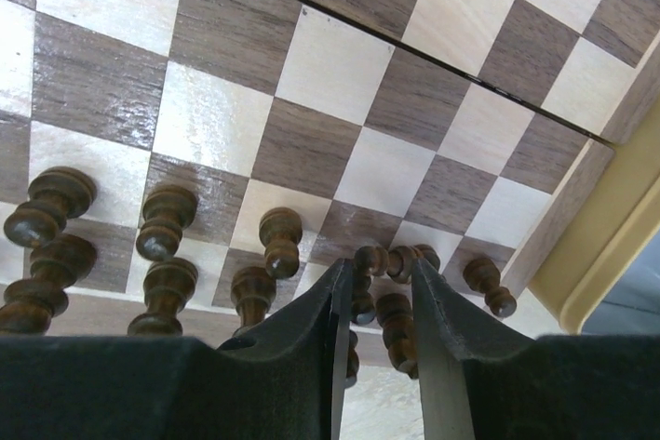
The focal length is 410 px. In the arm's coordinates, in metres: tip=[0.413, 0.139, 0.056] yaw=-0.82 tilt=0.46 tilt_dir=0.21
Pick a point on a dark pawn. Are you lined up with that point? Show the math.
Dark pawn: pixel (60, 191)
Where the gripper would land: (378, 257)
Gap right in the picture ≈ -0.095 m
Gap up in the picture ≈ 0.038 m
Picture right, in the arm's axes = (cos(yaw), sin(yaw)) = (cos(-0.82), sin(-0.82)) = (0.682, -0.731)
Picture up, in the arm's axes = (-sin(yaw), cos(yaw)) = (0.731, 0.682)
Move = gap right × picture right + gap up × picture up = -0.095 × (0.682, -0.731) + 0.038 × (0.731, 0.682) = (-0.037, 0.095) m
New position = tip + move = (0.413, 0.139) + (-0.037, 0.095) = (0.376, 0.234) m
Length of the move = √((-0.037)² + 0.095²) = 0.102 m
Lined up (within 0.02 m)? 0.102 ≥ 0.02, so no
